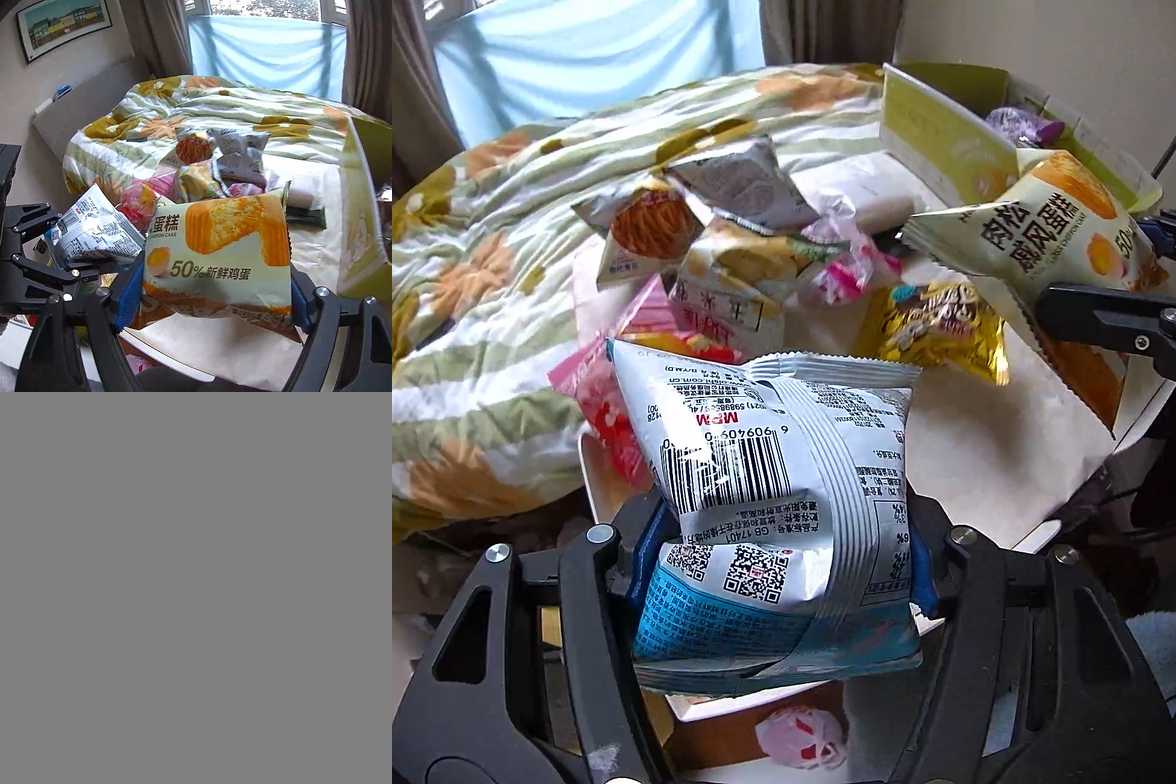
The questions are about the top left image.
depth from camera for the open green box @ (361, 211)
I need it in cm.
about 17.0 cm
dist the chiffon cake packet @ (219, 250) to the open green box @ (361, 211), in cm?
about 22.2 cm
how far between the white table @ (315, 253) and the spot at (238, 166)
I need it in cm.
about 19.7 cm
Estimate the real-world distance between the spot at (67, 293) and the spot at (213, 344). I need it in cm.
about 19.2 cm
How much further from the camera does the white table @ (315, 253) appear to be than the chiffon cake packet @ (219, 250), in cm?
about 15.0 cm
Determine whether the spot at (105, 183) is positioned at a distance of less than 200 cm from the camera. True or false?
true
Which is the closer of the two, the spot at (224, 52) or the spot at (213, 344)?
the spot at (213, 344)
distance the spot at (224, 52) and the spot at (197, 271)
I need it in cm.
about 168.3 cm
